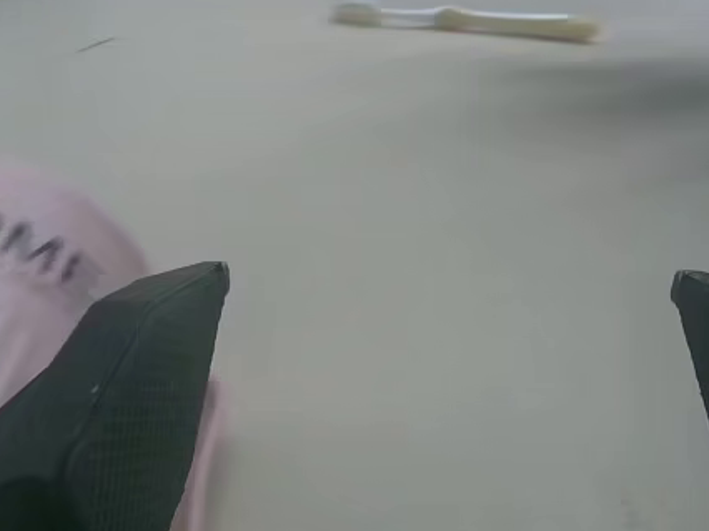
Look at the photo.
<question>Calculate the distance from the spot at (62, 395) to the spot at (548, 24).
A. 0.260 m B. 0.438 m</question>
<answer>B</answer>
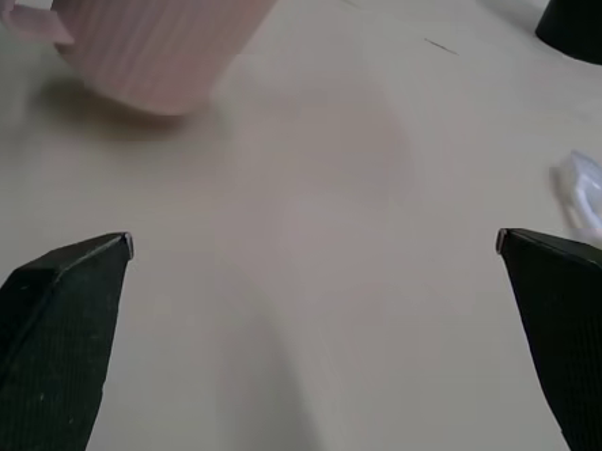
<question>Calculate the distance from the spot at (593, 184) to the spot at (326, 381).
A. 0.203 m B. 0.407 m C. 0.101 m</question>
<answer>A</answer>
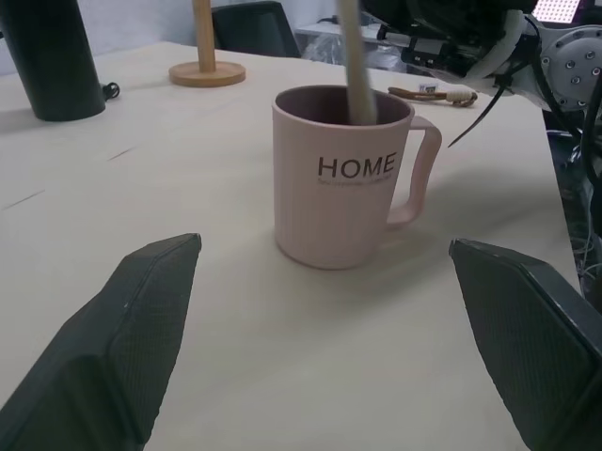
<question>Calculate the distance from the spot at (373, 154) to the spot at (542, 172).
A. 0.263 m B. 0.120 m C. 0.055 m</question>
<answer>A</answer>
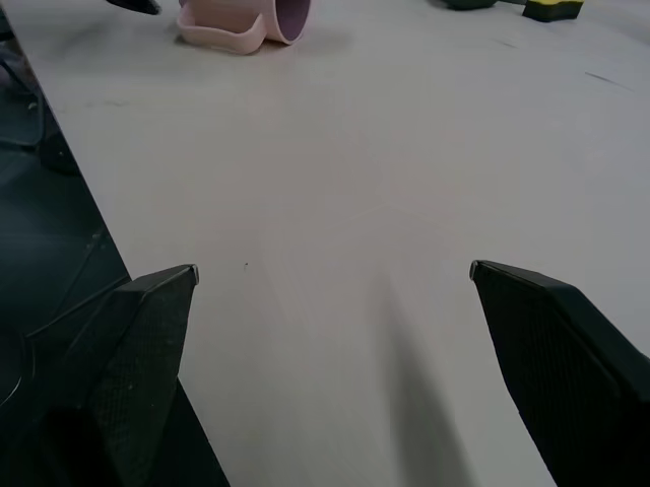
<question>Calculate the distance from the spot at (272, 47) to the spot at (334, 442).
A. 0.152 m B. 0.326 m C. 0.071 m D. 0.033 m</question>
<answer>B</answer>
